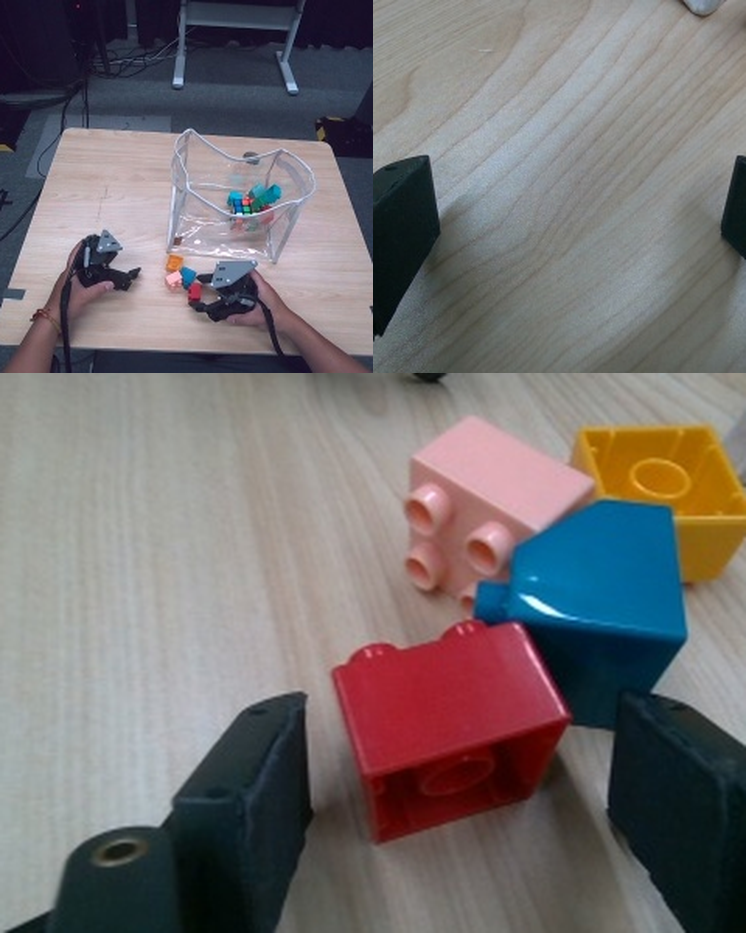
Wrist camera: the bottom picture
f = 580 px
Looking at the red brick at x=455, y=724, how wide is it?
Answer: My estimate is 1.2 inches.
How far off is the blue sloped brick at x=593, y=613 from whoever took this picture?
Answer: The camera is 3.7 inches from the blue sloped brick at x=593, y=613.
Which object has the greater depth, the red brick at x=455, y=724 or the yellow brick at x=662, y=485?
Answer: It's the yellow brick.
